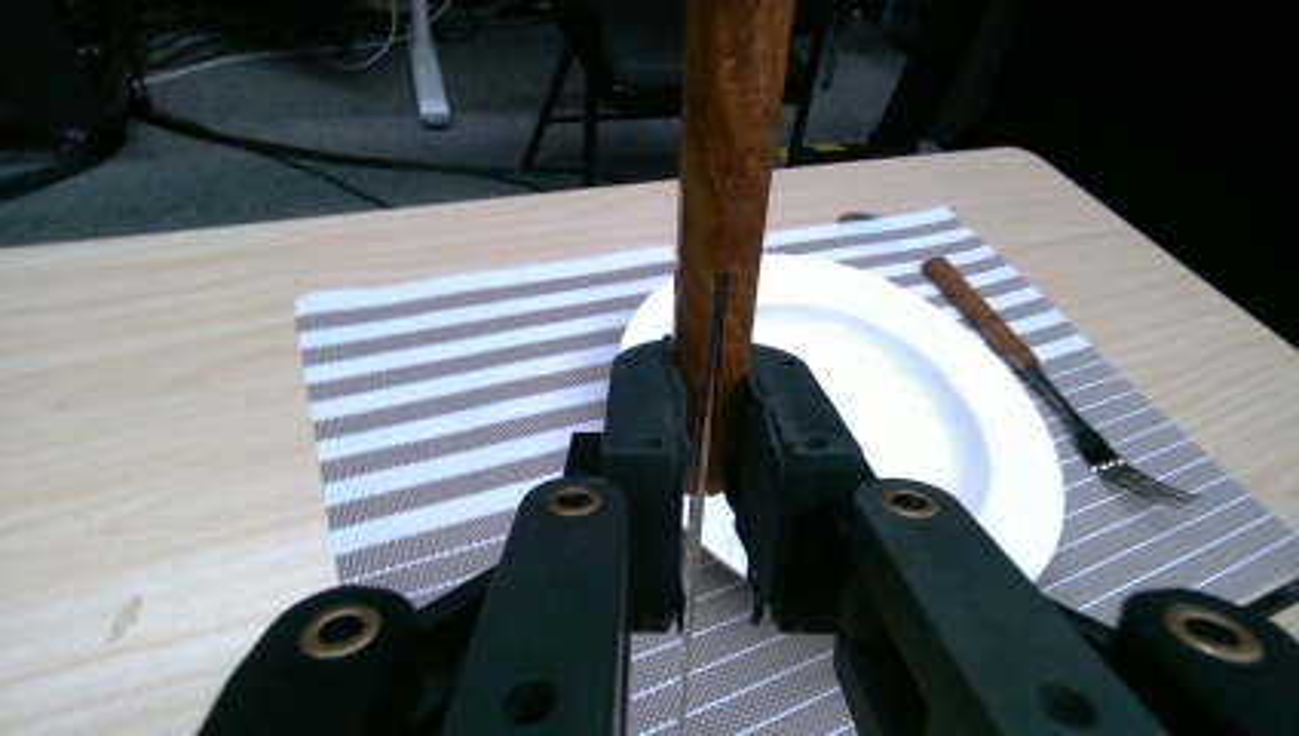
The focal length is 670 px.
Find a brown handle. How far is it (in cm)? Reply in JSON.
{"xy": [742, 148], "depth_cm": 7.9}
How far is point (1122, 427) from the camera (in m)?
0.38
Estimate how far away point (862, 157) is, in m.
1.63
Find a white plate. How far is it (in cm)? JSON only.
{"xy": [926, 394], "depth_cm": 34.6}
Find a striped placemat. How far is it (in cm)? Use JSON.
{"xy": [458, 360], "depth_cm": 33.3}
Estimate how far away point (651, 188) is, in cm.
46.4
